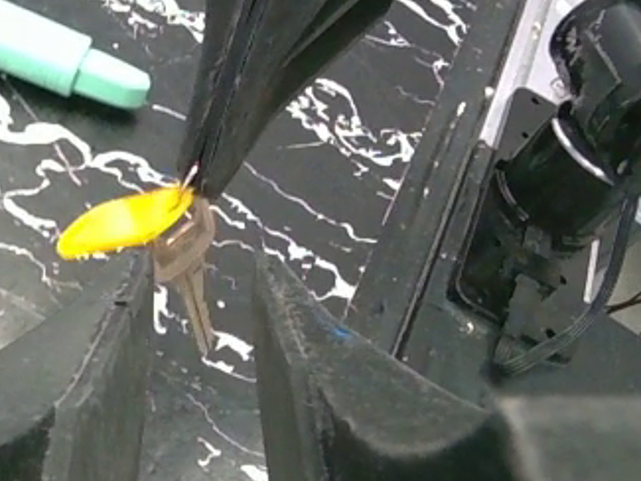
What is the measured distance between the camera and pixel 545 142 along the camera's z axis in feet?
1.42

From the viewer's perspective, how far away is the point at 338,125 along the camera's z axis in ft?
1.49

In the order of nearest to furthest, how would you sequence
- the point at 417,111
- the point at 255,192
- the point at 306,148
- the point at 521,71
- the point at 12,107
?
the point at 12,107 < the point at 255,192 < the point at 306,148 < the point at 417,111 < the point at 521,71

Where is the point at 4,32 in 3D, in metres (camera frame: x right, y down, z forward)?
(-0.154, -0.102, 0.355)

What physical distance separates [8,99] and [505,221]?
0.28 metres

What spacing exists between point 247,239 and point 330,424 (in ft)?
1.03

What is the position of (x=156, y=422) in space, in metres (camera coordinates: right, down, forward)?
(-0.066, 0.073, 0.312)

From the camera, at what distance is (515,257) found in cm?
43.8

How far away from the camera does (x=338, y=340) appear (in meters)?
0.10

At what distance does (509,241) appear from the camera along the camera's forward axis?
17.61 inches

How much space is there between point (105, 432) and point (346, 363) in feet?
0.09

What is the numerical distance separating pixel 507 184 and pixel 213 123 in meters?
0.30

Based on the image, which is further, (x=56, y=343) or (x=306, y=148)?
(x=306, y=148)

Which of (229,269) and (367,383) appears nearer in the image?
(367,383)

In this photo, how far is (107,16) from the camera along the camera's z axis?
1.411 feet

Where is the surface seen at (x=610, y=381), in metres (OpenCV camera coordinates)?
(0.147, 0.071, 0.427)

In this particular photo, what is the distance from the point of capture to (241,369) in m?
0.34

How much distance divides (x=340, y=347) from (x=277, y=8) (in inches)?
3.89

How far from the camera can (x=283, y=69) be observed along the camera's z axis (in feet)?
0.65

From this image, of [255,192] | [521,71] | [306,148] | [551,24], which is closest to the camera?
[255,192]

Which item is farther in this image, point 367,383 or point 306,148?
point 306,148

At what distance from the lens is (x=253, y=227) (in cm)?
38.8

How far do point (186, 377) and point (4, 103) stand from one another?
16.6 centimetres
